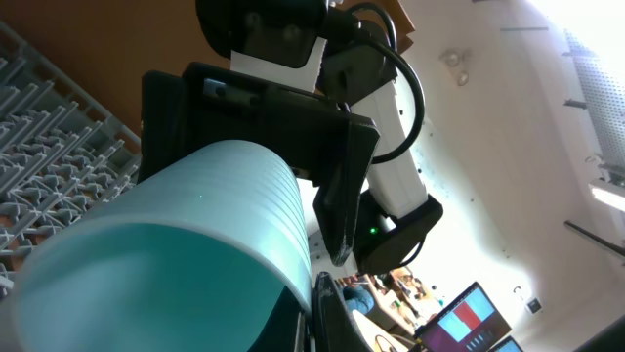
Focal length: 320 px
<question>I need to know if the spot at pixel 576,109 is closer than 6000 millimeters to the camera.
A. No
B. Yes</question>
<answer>B</answer>
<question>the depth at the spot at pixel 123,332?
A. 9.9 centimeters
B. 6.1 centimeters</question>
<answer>A</answer>
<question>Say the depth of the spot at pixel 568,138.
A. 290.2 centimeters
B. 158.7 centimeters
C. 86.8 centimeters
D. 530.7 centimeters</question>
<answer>A</answer>
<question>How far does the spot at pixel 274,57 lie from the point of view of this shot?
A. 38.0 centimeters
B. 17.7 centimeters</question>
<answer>B</answer>
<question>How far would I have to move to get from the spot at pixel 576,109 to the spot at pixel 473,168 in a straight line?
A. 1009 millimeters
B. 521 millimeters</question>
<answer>A</answer>
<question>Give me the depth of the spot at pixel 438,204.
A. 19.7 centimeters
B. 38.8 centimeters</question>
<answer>B</answer>
